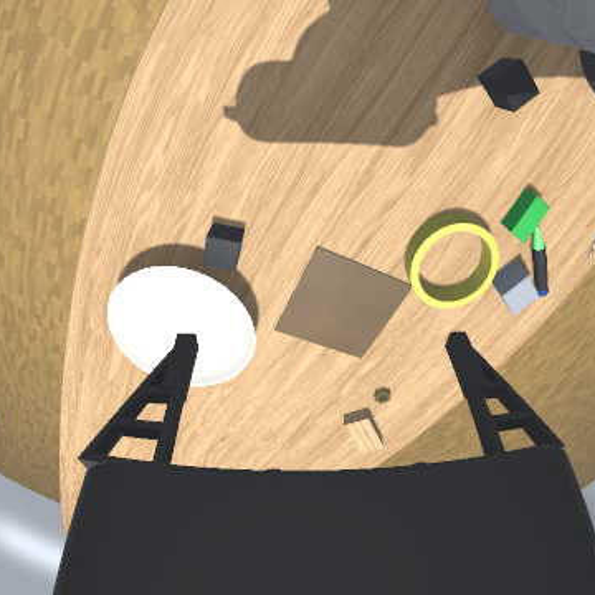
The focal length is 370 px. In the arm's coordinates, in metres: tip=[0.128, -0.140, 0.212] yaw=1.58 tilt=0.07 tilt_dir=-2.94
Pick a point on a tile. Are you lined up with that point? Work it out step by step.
Tile: pixel (341, 303)
Going straight down, the gripper lands at: (309, 183)
Offset right in the picture ≈ 0.036 m
Offset up in the picture ≈ -0.123 m
Picture right, in the arm's axes = (cos(yaw), sin(yaw)) = (cos(1.58), sin(1.58)) = (-0.009, 1.000)
Picture up, in the arm's axes = (-sin(yaw), cos(yaw)) = (-1.000, -0.009)
Move = offset right × picture right + offset up × picture up = 0.036 × (-0.009, 1.000) + (-0.123) × (-1.000, -0.009) = (0.123, 0.037) m
New position = tip + move = (0.128, -0.140) + (0.123, 0.037) = (0.251, -0.103) m
Length of the move = √(0.123² + 0.037²) = 0.128 m
Lined up (within 0.02 m)? 0.128 ≥ 0.02, so no
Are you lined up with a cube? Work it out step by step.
Cube: pixel (223, 247)
Going straight down, the gripper lands at: (309, 183)
Offset right in the picture ≈ -0.071 m
Offset up in the picture ≈ -0.046 m
Picture right, in the arm's axes = (cos(yaw), sin(yaw)) = (cos(1.58), sin(1.58)) = (-0.009, 1.000)
Picture up, in the arm's axes = (-sin(yaw), cos(yaw)) = (-1.000, -0.009)
Move = offset right × picture right + offset up × picture up = -0.071 × (-0.009, 1.000) + (-0.046) × (-1.000, -0.009) = (0.047, -0.071) m
New position = tip + move = (0.128, -0.140) + (0.047, -0.071) = (0.175, -0.211) m
Length of the move = √(0.047² + (-0.071)²) = 0.085 m
Lined up (within 0.02 m)? 0.085 ≥ 0.02, so no
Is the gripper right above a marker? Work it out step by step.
Marker: pixel (539, 263)
Going straight down, the gripper lands at: (309, 183)
Offset right in the picture ≈ 0.244 m
Offset up in the picture ≈ -0.062 m
Picture right, in the arm's axes = (cos(yaw), sin(yaw)) = (cos(1.58), sin(1.58)) = (-0.009, 1.000)
Picture up, in the arm's axes = (-sin(yaw), cos(yaw)) = (-1.000, -0.009)
Move = offset right × picture right + offset up × picture up = 0.244 × (-0.009, 1.000) + (-0.062) × (-1.000, -0.009) = (0.060, 0.245) m
New position = tip + move = (0.128, -0.140) + (0.060, 0.245) = (0.188, 0.105) m
Length of the move = √(0.060² + 0.245²) = 0.252 m
Lined up (within 0.02 m)? 0.252 ≥ 0.02, so no
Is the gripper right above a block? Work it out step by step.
Block: pixel (509, 83)
Going straight down, the gripper lands at: (309, 183)
Offset right in the picture ≈ 0.153 m
Offset up in the picture ≈ 0.105 m
Picture right, in the arm's axes = (cos(yaw), sin(yaw)) = (cos(1.58), sin(1.58)) = (-0.009, 1.000)
Picture up, in the arm's axes = (-sin(yaw), cos(yaw)) = (-1.000, -0.009)
Move = offset right × picture right + offset up × picture up = 0.153 × (-0.009, 1.000) + 0.105 × (-1.000, -0.009) = (-0.106, 0.152) m
New position = tip + move = (0.128, -0.140) + (-0.106, 0.152) = (0.022, 0.012) m
Length of the move = √((-0.106)² + 0.152²) = 0.185 m
Lined up (within 0.02 m)? 0.185 ≥ 0.02, so no
